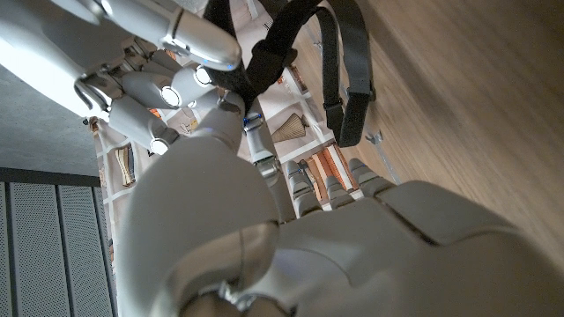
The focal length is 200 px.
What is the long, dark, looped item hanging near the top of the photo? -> A black strap
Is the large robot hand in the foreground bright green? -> No, it's light gray
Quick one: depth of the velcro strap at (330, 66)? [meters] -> The camera is 0.272 m from the velcro strap at (330, 66).
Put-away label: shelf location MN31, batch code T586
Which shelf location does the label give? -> MN31
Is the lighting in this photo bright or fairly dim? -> Fairly dim
